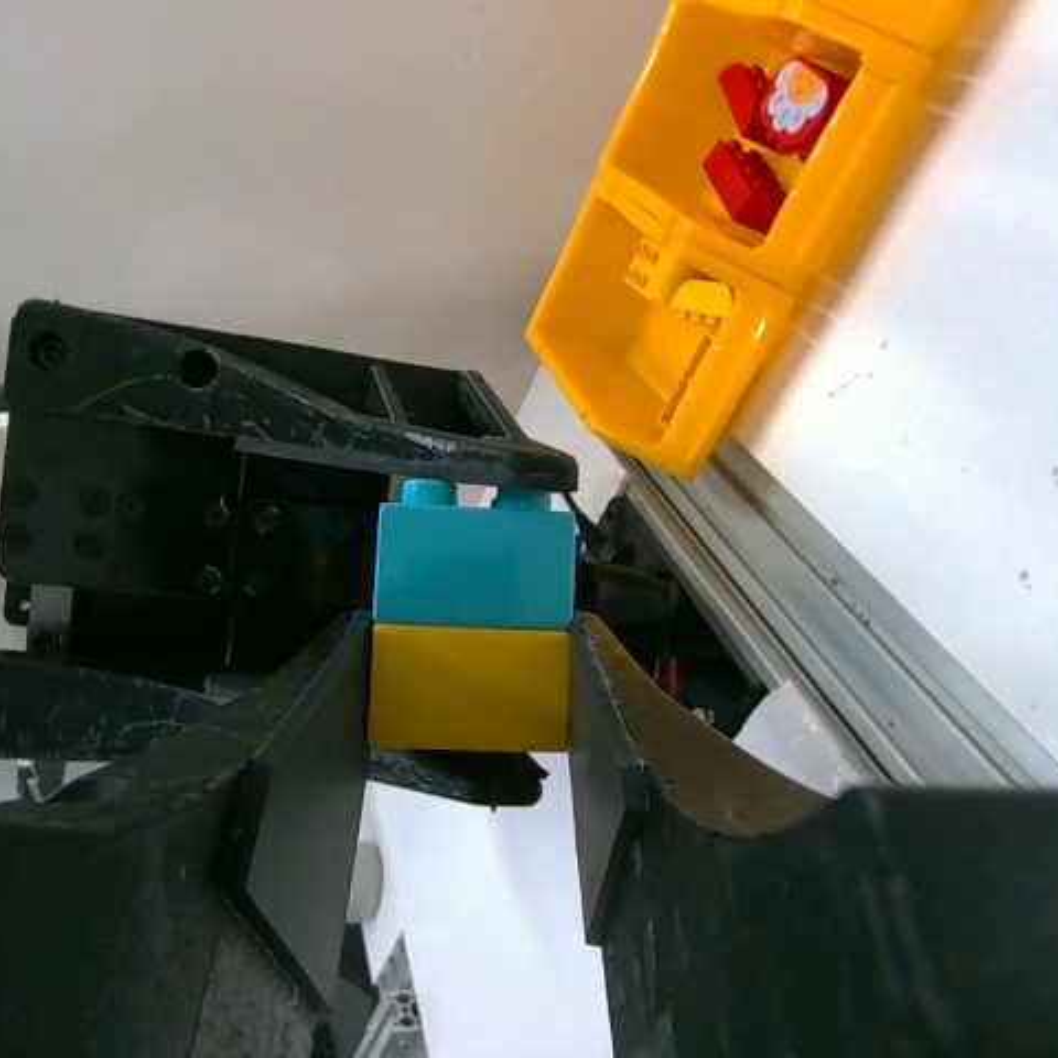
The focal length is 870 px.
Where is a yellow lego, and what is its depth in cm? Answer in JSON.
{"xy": [452, 688], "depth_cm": 13.8}
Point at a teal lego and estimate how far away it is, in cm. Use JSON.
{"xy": [468, 567], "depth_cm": 13.9}
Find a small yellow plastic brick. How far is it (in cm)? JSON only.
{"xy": [702, 298], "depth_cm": 51.1}
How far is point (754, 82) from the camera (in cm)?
50.6
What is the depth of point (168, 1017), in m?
0.06
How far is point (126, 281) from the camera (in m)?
0.63
